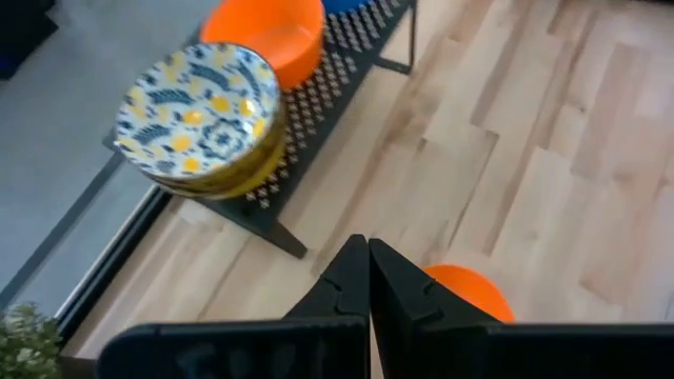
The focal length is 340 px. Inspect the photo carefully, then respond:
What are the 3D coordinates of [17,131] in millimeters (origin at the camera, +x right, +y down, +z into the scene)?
(-1782, -340, 1863)

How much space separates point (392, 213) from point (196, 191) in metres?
0.243

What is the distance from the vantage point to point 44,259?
59.36 inches

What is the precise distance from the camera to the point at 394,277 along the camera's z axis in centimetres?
7.7

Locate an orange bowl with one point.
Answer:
[470, 297]

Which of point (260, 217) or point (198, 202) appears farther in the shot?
point (198, 202)

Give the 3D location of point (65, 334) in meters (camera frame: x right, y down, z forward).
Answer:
(-0.339, 0.175, 0.416)

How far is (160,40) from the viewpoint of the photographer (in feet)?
6.448

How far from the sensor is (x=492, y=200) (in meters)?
0.401

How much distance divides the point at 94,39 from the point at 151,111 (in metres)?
2.426

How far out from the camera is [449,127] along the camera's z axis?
1.467 feet

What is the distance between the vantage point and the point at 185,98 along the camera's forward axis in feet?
0.928

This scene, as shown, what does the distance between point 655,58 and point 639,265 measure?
28.1 cm

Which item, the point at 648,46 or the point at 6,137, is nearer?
the point at 648,46

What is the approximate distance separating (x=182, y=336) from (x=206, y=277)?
1.393 feet

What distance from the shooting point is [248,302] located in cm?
40.1

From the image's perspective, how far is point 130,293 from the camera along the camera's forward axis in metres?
0.431

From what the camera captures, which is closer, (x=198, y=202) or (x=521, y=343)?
(x=521, y=343)
